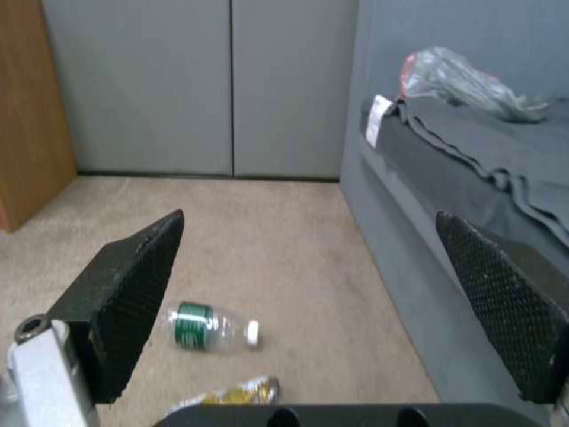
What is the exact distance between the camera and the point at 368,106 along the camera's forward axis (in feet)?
2.41

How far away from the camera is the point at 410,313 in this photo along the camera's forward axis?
572 millimetres

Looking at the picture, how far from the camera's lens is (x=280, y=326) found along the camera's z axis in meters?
0.59

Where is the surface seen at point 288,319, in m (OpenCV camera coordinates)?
(0.008, 0.166, 0.607)

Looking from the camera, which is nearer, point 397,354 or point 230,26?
point 397,354

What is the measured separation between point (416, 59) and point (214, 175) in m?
0.74

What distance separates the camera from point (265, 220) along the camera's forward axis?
2.950ft

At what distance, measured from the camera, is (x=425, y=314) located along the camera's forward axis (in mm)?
521

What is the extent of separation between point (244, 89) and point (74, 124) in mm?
602

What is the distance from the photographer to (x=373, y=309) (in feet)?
2.13

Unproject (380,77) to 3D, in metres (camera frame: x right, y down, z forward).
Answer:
(0.274, -0.294, 0.828)

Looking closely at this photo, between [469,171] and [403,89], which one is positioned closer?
[469,171]

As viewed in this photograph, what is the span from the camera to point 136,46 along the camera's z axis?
36.52 inches

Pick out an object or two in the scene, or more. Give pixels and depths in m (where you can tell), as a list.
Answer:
- crumpled wrapper (237,394)
- green label (191,326): 0.521 m

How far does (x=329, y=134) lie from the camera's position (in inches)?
43.33

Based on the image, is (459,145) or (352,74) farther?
(352,74)

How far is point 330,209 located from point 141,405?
69.4 cm

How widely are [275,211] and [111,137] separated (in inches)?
25.03
